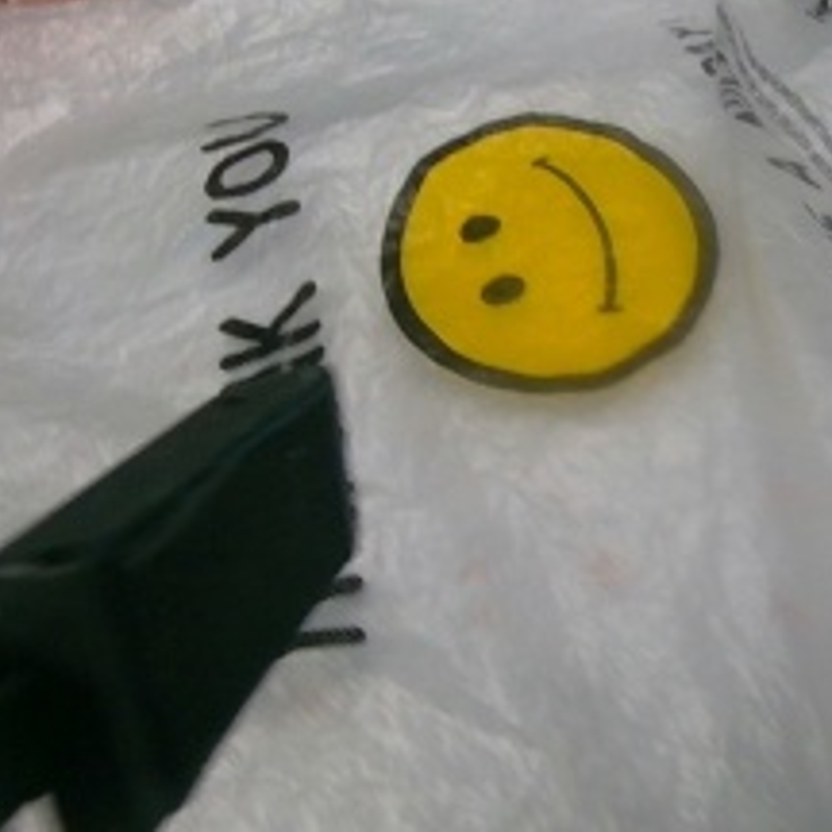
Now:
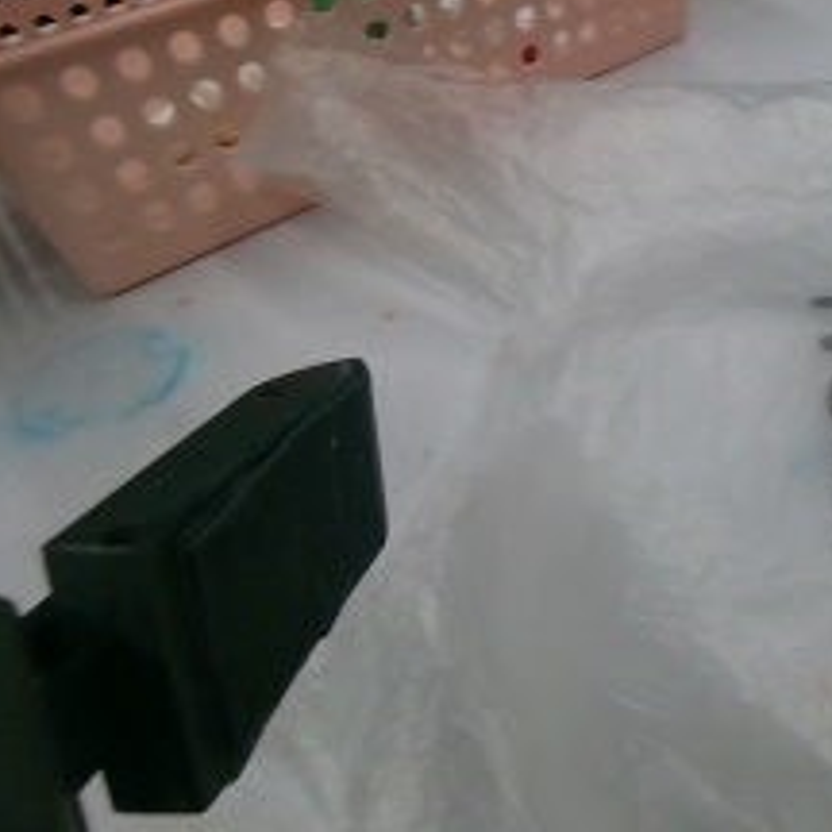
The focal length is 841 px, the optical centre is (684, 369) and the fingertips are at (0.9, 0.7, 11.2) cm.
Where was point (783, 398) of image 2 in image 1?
[169, 192]
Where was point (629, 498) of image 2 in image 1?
[28, 292]
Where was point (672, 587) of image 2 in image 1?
[59, 337]
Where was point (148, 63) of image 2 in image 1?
out of view
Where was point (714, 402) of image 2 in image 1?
[109, 210]
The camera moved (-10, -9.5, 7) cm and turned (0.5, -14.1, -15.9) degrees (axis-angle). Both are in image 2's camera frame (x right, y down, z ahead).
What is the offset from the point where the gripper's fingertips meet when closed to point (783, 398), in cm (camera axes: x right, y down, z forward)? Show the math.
In image 1: (169, 192)
Lens distortion: small
Corrected for the turn = (169, 192) rotated by (-0.5, 14.1, 15.9) degrees = (477, 123)
Parallax in x = 477 - 783 = -306 px
Pixels from centre = 477 - 684 = -207 px
Depth = (focal length * move right - pixels from centre * move ahead) / parallax = (841 * (-10) - (-207) * 7) / (-306) = (-8410 - (-1449)) / (-306) = -6961 / (-306) = 22.7 cm
Right of the camera = (x - centre x) * depth / focal length = (783 - 684) * 22.7 / 841 = 2.7 cm
Down from the camera = (y - centre y) * depth / focal length = (398 - 369) * 22.7 / 841 = 0.8 cm
Offset = (right, down, depth) - fingertips = (2.7, 0.8, 22.7) - (0.9, 0.7, 11.2) = (1.8, 0.1, 11.5) cm
Would closing now pinch that exact spot? no
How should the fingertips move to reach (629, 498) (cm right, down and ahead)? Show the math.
In image 1: (28, 292)
Lens distortion: small
Corrected for the turn = (28, 292) rotated by (-0.5, 14.1, 15.9) degrees = (347, 182)
Parallax in y = 182 - 498 = -316 px
Pixels from centre = 182 - 369 = -187 px
Depth = (focal length * move down - pixels from centre * move ahead) / parallax = (841 * (-9.5) - (-187) * 7) / (-316) = (-7989.5 - (-1309)) / (-316) = -6680.5 / (-316) = 21.1 cm
Right of the camera = (x - centre x) * depth / focal length = (629 - 684) * 21.1 / 841 = -1.4 cm
Down from the camera = (y - centre y) * depth / focal length = (498 - 369) * 21.1 / 841 = 3.2 cm
Offset = (right, down, depth) - fingertips = (-1.4, 3.2, 21.1) - (0.9, 0.7, 11.2) = (-2.3, 2.5, 9.9) cm
Would closing now pinch that exact spot? no
